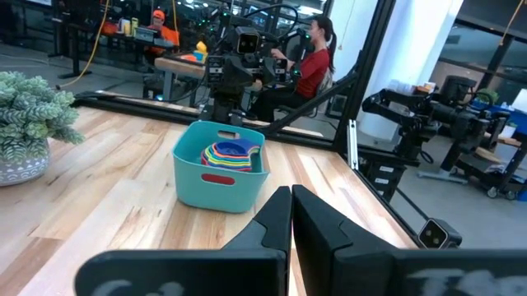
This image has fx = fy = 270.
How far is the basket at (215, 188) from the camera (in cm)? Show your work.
True span ~ 13.3 cm
Edge pixels: (174, 160), (267, 174)
Span in pixels = sqrt((267 - 174)**2 + (174 - 160)**2) = 94 px
Depth = focal length * true span / span in pixels = 270 * 13.3 / 94 = 38.2 cm
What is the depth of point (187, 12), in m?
3.205
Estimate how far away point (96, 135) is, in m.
0.559
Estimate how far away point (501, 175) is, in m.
3.050
